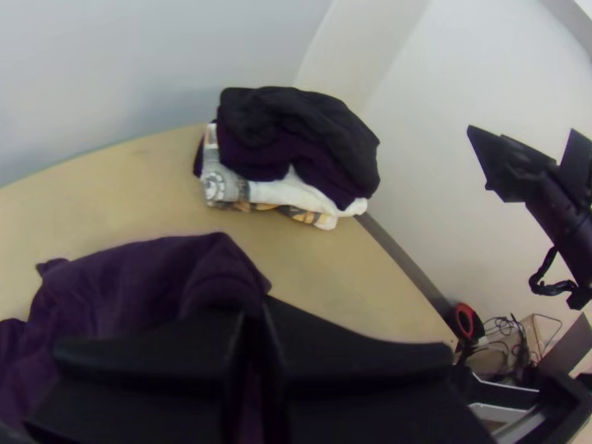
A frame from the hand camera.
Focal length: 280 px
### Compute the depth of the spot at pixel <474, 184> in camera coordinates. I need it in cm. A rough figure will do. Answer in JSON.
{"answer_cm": 150}

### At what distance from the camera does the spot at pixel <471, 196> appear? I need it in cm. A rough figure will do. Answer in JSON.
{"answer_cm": 154}

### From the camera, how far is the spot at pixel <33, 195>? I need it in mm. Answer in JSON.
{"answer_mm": 299}

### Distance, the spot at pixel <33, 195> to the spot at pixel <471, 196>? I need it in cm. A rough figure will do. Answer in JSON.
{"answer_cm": 196}

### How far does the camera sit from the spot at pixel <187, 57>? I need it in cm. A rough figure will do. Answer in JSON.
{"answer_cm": 48}

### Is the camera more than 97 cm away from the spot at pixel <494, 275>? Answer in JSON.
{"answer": true}

